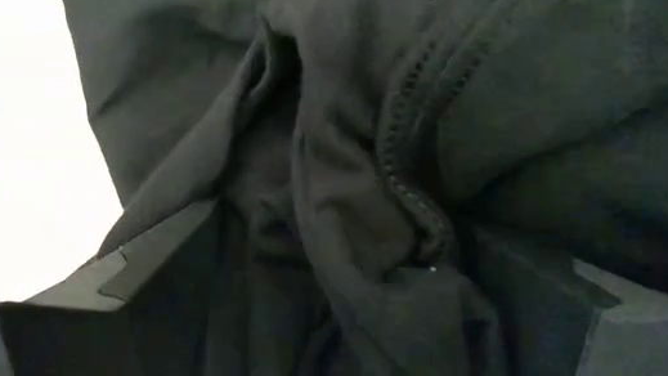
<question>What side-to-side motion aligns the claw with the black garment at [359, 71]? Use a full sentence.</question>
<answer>Taken left-right from the claw, the black garment is located 0.3 centimetres right.</answer>
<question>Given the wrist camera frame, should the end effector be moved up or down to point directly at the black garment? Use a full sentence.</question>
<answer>In the wrist camera frame, the gripper points at the black garment by going up.</answer>
